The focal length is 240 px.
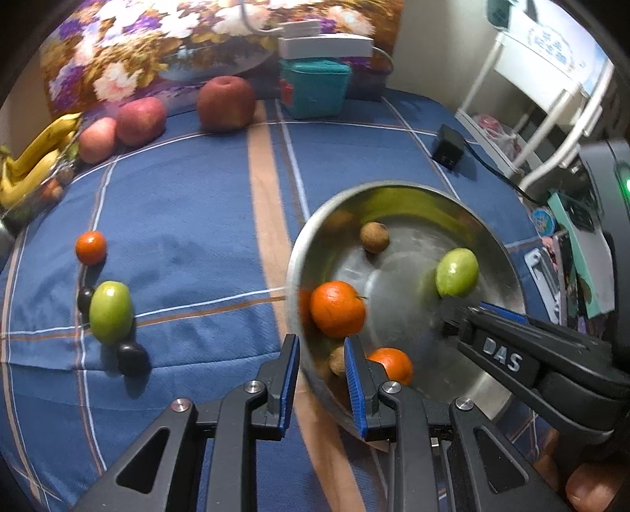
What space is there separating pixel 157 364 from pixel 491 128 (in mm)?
693

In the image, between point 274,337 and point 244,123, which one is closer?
point 274,337

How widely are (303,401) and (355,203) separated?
0.16m

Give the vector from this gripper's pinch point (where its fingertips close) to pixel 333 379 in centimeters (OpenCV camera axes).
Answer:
(1.0, 3.2, 1.7)

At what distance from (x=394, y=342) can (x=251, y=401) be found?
0.14m

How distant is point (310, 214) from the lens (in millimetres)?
212

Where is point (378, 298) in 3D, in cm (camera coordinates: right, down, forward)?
(5.0, 1.8, 19.5)

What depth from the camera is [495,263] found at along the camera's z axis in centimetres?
20.7

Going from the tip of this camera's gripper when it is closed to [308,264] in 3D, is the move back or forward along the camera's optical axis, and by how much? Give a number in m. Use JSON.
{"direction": "forward", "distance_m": 0.037}

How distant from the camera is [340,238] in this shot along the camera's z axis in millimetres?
196

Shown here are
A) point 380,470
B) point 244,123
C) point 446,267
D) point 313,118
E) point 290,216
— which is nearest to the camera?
point 380,470

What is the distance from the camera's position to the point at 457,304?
14.6 centimetres

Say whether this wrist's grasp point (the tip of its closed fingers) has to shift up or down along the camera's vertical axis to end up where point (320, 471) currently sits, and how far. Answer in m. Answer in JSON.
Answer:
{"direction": "down", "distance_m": 0.107}

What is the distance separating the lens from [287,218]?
0.21 m

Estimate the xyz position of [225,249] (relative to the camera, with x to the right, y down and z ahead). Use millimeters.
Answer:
(-77, -22, 187)

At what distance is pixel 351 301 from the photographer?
0.503ft

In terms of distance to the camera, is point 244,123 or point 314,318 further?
point 244,123

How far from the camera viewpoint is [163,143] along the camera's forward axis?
233mm

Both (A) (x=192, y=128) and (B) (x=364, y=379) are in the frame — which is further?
(A) (x=192, y=128)

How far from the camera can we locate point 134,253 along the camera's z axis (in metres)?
0.17

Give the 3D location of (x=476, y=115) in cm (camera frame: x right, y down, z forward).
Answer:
(39.2, -40.1, 40.5)

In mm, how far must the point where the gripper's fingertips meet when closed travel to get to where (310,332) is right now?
21

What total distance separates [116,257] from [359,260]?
0.23 metres

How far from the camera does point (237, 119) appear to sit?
23.2 cm

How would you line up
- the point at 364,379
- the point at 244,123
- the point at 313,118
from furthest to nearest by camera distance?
1. the point at 313,118
2. the point at 244,123
3. the point at 364,379

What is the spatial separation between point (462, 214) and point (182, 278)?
27.1 cm

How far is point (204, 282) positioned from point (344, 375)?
12.6 centimetres
